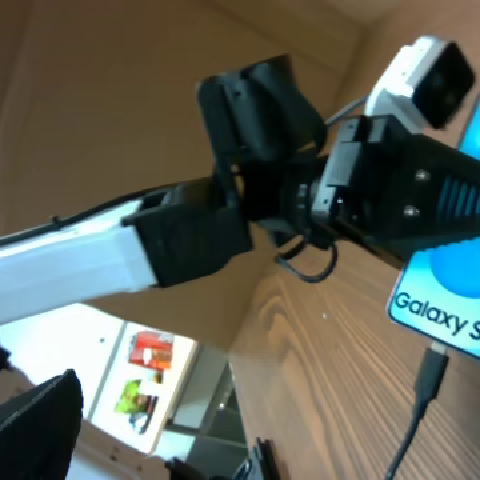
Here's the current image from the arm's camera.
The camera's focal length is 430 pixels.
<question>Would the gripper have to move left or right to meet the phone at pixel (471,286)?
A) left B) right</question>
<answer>B)</answer>
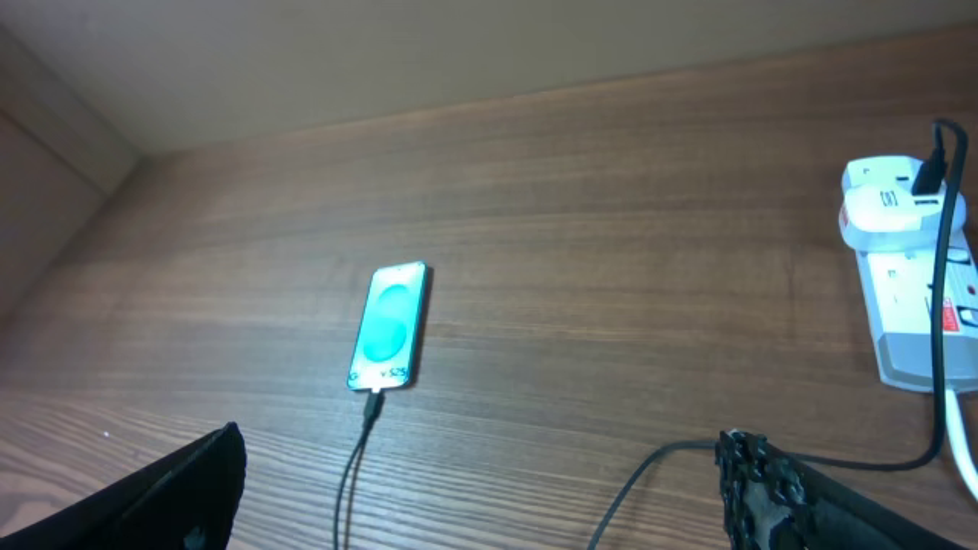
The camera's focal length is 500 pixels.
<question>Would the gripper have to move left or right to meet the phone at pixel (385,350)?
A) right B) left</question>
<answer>B)</answer>
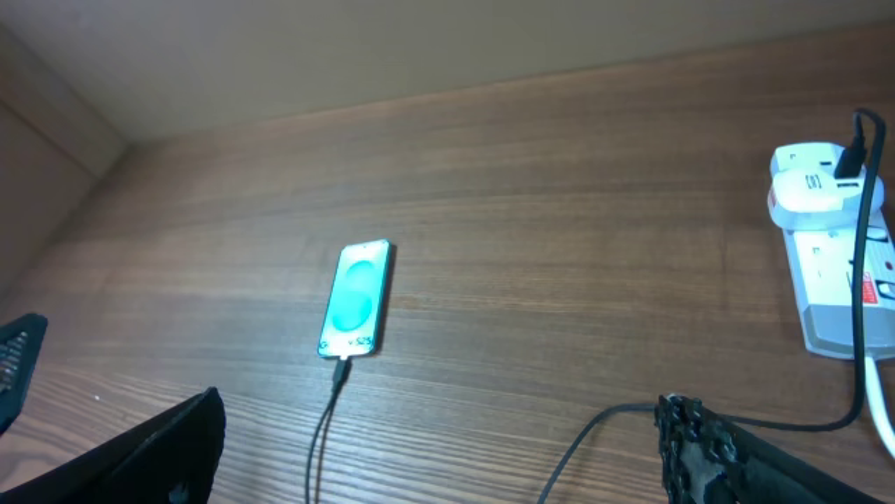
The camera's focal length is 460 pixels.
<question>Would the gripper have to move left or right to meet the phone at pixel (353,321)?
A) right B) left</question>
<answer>B)</answer>
